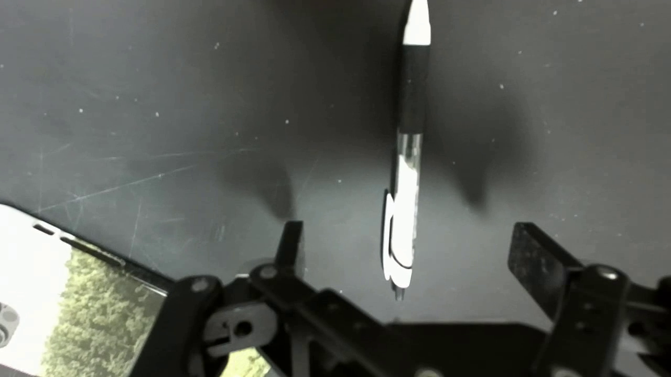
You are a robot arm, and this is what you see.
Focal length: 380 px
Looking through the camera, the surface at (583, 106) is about one hundred seventy-five millimetres away.
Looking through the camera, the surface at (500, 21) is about one hundred fifty-nine millimetres away.
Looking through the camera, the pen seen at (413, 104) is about one hundred fifty-nine millimetres away.
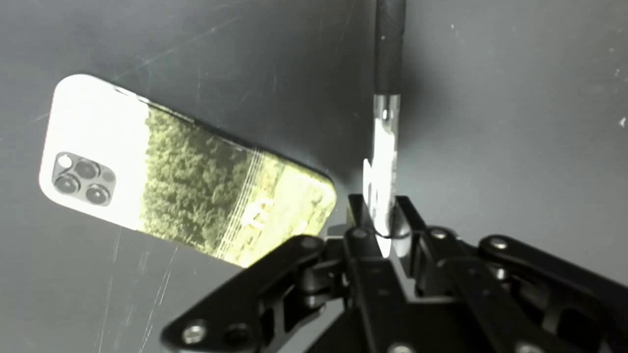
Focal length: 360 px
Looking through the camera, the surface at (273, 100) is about one hundred eighty-four millimetres away.
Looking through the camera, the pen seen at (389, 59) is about one hundred thirty-seven millimetres away.
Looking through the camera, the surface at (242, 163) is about one hundred ninety millimetres away.
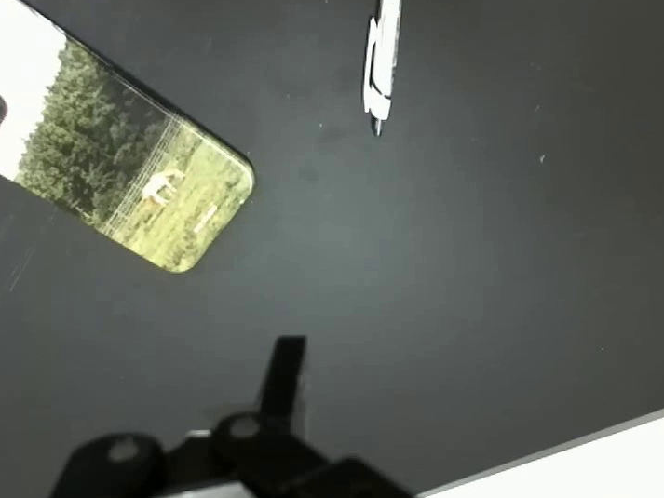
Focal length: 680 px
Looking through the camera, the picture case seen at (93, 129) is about three hundred thirty-six millimetres away.
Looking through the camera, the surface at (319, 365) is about four hundred twenty-five millimetres away.
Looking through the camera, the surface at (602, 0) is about three hundred forty-seven millimetres away.
